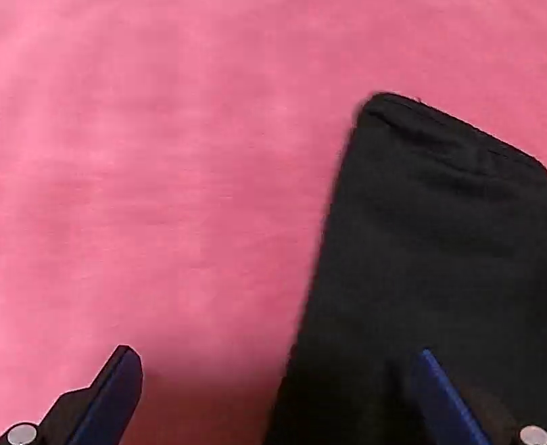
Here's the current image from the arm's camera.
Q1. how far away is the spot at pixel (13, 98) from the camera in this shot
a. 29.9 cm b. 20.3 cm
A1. b.

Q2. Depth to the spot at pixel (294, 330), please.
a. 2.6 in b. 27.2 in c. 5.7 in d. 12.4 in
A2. c.

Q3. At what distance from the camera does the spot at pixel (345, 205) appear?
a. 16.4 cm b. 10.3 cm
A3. a.

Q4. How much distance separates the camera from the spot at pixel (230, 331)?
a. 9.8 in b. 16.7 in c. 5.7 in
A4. c.

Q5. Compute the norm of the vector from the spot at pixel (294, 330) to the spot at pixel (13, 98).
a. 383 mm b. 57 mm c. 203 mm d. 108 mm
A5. c.

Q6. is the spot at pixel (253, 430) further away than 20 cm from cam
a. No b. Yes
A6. a.

